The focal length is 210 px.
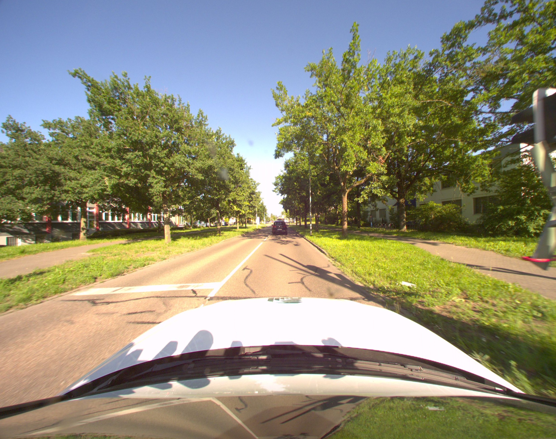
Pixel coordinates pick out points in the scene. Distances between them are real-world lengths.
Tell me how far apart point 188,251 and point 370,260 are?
9.27 metres

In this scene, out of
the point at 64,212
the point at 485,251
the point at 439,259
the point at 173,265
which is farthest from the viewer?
the point at 64,212

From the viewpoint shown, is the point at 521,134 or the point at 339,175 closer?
the point at 521,134

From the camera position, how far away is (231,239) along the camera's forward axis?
20.2 meters

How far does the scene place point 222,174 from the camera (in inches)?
561

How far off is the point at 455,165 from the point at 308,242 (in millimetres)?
14083

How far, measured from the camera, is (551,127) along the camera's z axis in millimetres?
2146

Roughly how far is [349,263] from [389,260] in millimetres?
1403

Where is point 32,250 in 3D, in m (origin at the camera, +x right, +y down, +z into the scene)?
(-14.34, 1.86, 11.96)

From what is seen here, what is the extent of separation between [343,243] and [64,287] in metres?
11.9

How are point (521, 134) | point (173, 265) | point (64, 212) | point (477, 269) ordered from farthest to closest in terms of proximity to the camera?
point (64, 212)
point (173, 265)
point (477, 269)
point (521, 134)

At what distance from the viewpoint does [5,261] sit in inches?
365

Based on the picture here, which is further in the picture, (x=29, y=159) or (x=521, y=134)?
(x=29, y=159)

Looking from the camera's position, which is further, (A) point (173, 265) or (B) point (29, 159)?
(B) point (29, 159)

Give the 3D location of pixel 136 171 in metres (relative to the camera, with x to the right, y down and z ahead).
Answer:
(-7.93, -2.49, 11.33)

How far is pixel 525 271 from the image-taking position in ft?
18.6

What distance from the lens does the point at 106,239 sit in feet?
66.8

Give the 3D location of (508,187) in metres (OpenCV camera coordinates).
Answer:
(15.67, -2.08, 14.38)

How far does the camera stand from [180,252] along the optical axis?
11329 millimetres

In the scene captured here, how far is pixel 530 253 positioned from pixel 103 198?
19980 mm

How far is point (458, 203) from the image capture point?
2391 centimetres

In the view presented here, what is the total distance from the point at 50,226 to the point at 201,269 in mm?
27315

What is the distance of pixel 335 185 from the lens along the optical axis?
26.5m
